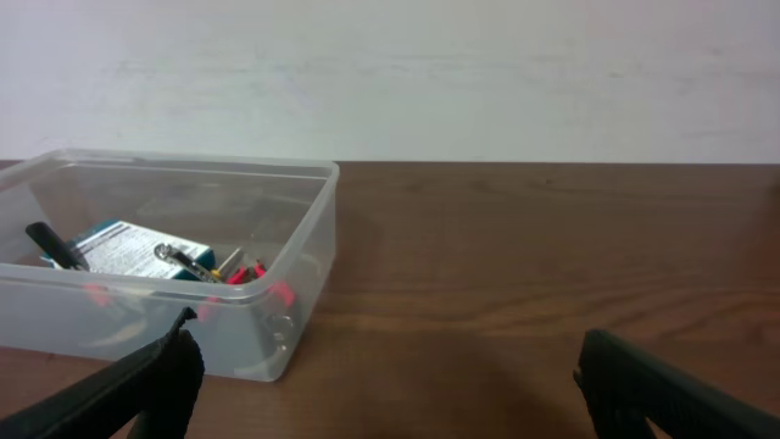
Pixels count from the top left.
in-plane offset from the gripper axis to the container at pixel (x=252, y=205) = 14.0 cm left and 8.6 cm down.
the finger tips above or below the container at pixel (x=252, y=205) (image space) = Below.
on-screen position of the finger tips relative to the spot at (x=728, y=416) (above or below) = Above.
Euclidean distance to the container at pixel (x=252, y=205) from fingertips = 34.5 cm.
